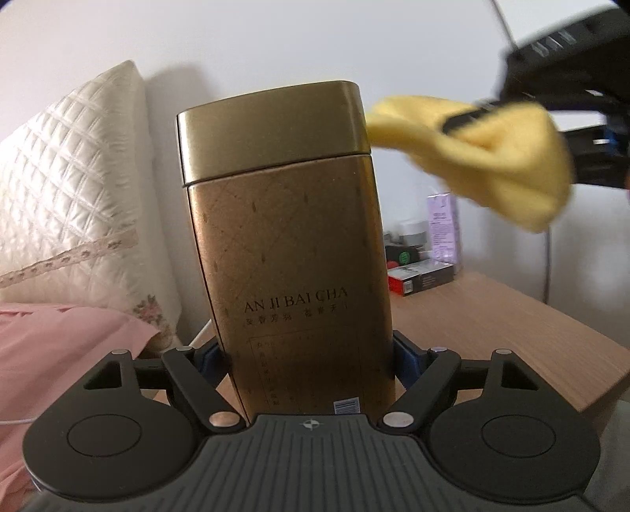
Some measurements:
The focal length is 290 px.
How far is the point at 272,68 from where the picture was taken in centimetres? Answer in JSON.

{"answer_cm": 47.5}

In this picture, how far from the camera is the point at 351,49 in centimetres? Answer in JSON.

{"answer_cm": 46.9}

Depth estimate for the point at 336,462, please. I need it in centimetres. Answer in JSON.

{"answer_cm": 4.9}

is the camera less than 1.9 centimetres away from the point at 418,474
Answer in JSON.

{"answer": false}

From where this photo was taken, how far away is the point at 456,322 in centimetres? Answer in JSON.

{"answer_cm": 29.8}

